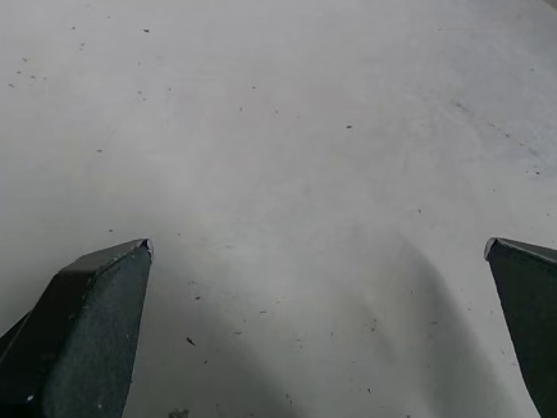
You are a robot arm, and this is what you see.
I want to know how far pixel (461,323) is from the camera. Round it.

12 cm

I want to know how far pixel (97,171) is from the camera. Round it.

13 cm

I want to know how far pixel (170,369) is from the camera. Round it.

10 cm

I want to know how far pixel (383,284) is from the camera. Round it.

12 cm

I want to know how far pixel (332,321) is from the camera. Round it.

11 cm

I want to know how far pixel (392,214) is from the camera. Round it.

14 cm

